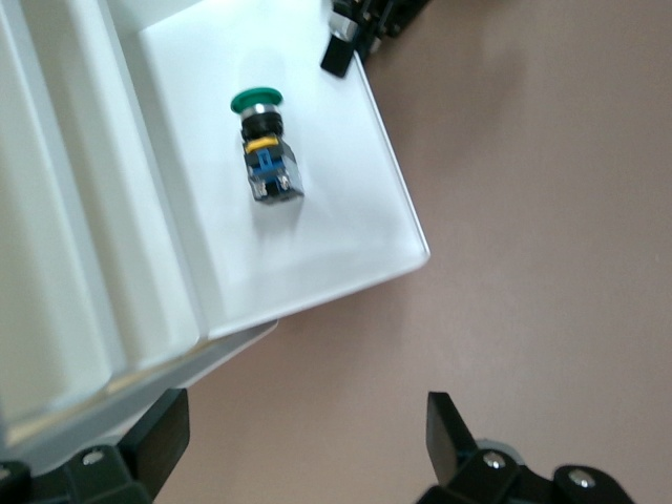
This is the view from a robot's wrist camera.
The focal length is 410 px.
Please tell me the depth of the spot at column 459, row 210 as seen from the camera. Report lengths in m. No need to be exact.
About 0.37 m from the camera.
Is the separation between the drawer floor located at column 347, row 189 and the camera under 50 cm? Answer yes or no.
Yes
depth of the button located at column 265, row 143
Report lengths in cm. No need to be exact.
29 cm or so.
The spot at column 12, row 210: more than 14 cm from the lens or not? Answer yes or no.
Yes
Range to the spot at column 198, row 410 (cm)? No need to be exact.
Estimated at 42 cm.
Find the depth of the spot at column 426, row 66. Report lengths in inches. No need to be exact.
15 in, roughly.
